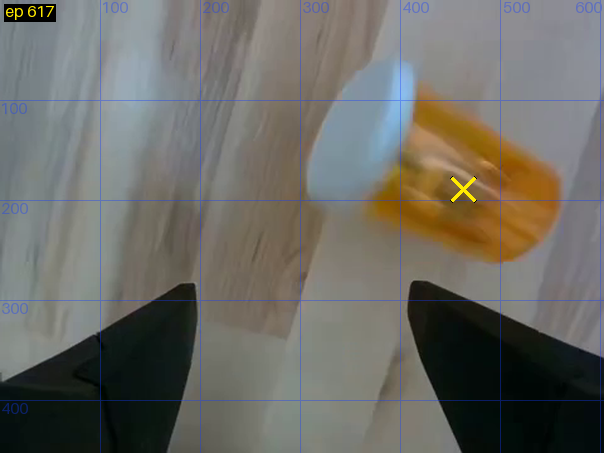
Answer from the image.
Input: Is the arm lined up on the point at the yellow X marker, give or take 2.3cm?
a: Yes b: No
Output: b
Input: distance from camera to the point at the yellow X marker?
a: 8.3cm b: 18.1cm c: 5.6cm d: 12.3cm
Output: d
